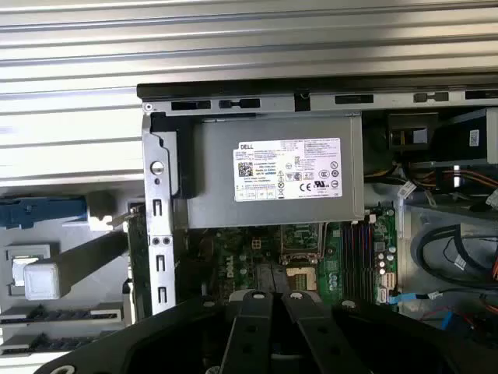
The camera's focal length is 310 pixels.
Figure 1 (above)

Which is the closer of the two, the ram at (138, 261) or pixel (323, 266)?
ram at (138, 261)
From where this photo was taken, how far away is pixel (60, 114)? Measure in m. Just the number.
0.373
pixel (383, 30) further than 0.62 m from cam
no
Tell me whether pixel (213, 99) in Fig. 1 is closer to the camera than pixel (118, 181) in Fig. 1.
yes
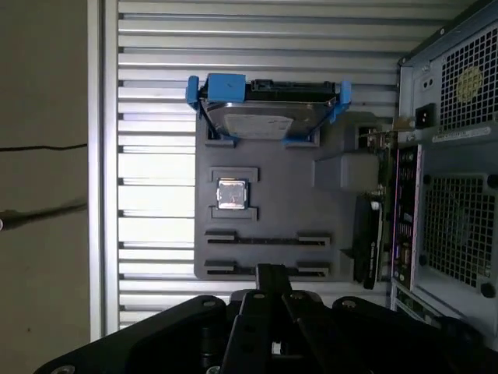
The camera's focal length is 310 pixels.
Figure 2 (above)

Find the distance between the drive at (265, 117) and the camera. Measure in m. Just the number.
0.255
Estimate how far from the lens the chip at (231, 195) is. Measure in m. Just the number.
0.357
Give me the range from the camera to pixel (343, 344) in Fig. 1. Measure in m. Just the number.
0.082
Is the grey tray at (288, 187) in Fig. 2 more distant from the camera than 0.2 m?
yes
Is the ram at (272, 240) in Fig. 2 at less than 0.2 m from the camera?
no
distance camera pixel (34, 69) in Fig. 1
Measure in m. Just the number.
0.370
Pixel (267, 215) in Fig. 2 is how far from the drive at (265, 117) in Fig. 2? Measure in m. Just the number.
0.146
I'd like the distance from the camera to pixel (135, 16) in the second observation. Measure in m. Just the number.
0.369
